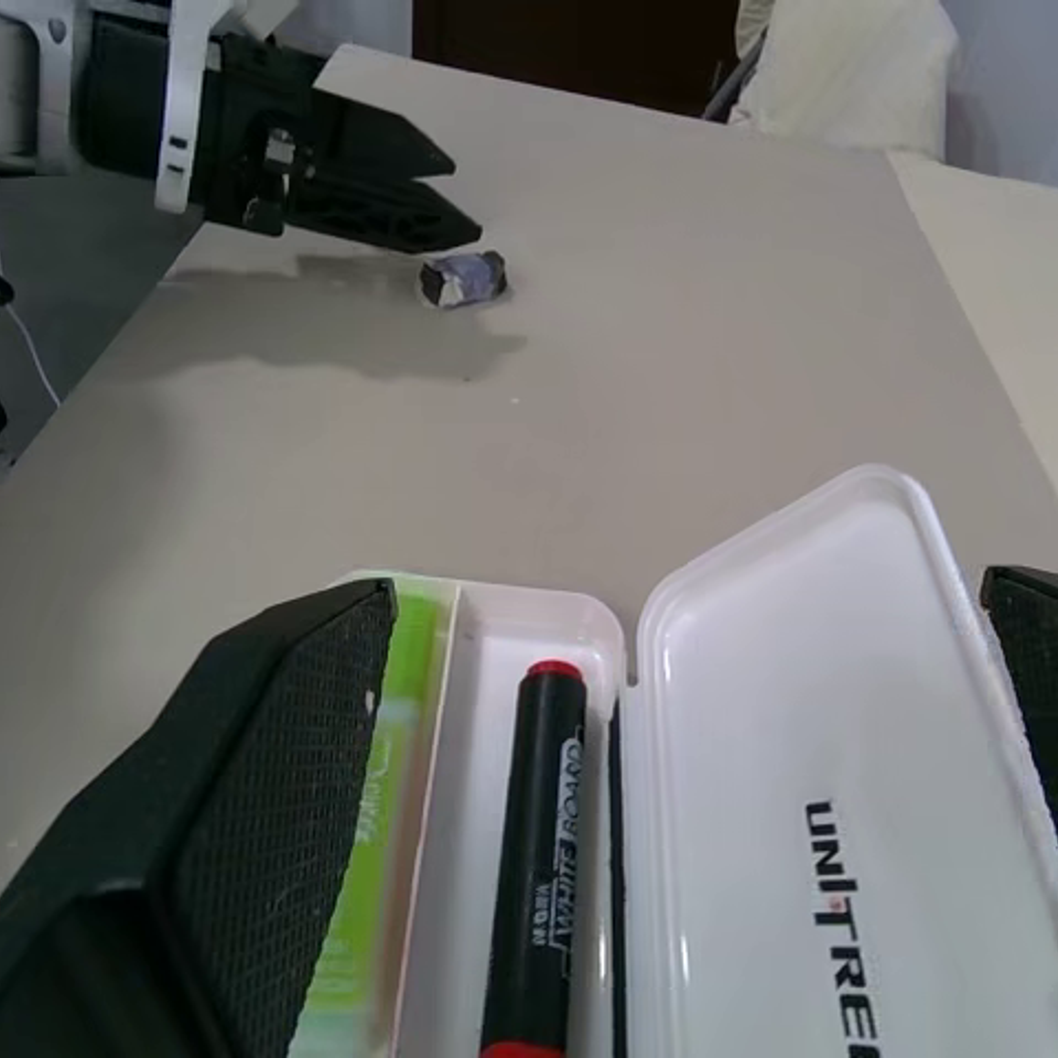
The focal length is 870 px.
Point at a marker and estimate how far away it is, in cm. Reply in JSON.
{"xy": [534, 915], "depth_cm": 18.6}
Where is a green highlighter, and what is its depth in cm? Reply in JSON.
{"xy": [342, 1023], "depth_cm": 17.4}
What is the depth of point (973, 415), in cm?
39.3
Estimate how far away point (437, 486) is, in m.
0.294
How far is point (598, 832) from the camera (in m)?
0.217
